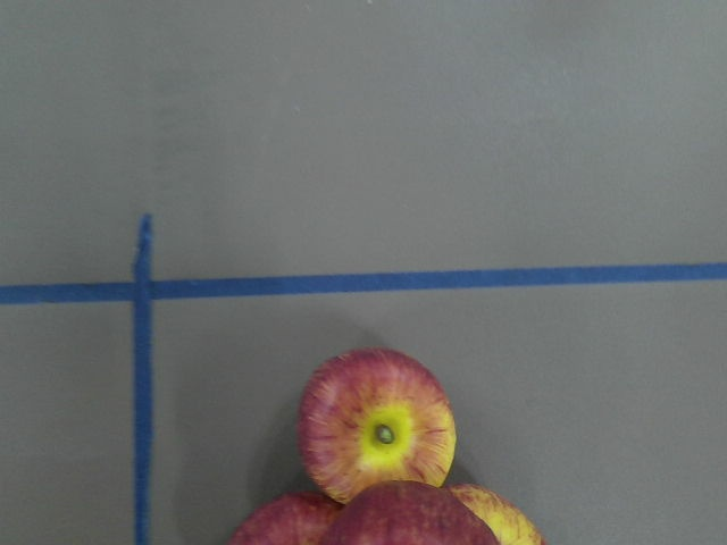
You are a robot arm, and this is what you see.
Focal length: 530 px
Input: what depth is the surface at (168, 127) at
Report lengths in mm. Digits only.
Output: 285
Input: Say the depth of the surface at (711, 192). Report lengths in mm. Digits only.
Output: 306
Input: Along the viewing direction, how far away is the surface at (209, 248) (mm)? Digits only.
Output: 280
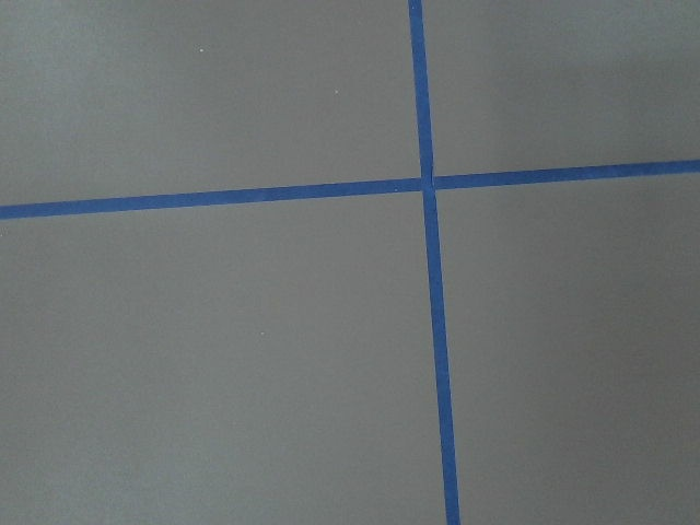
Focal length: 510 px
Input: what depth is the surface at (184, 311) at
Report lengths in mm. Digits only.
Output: 382
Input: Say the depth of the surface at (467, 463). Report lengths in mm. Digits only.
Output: 382
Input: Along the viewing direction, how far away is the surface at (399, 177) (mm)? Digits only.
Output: 381
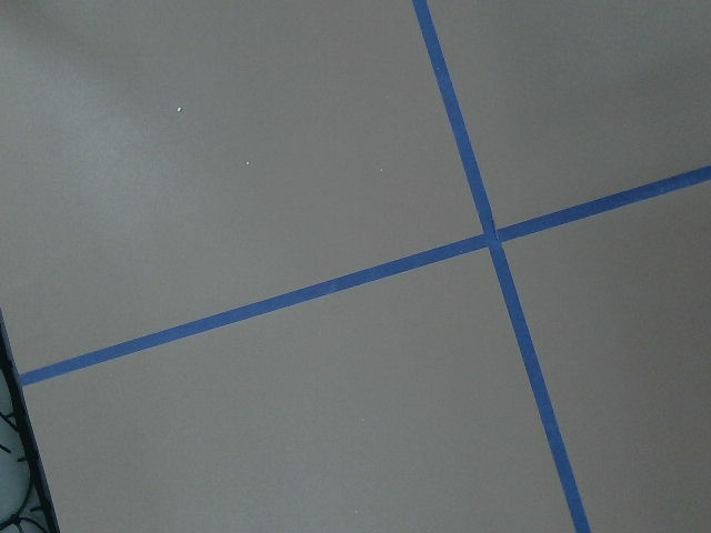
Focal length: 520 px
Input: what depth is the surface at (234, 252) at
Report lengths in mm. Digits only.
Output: 407
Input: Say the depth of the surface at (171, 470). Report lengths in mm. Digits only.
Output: 416
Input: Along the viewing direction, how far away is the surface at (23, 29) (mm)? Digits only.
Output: 427
